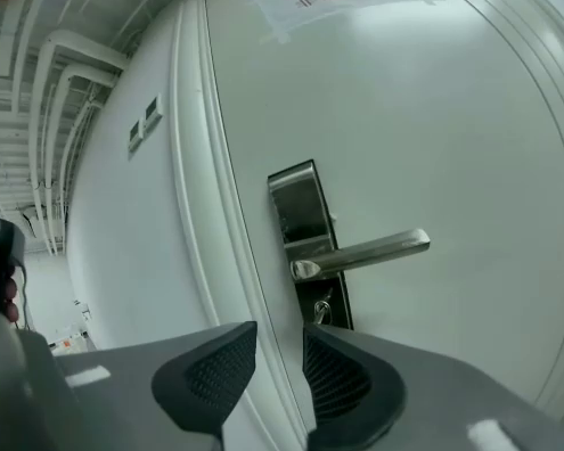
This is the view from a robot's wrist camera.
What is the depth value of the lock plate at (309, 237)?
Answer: 21.8 centimetres
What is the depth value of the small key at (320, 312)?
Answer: 21.4 centimetres
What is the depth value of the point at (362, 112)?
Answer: 19.5 centimetres
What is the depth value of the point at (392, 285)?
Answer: 18.7 centimetres
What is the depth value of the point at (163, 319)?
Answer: 38.6 centimetres
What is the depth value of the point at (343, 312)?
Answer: 20.1 centimetres
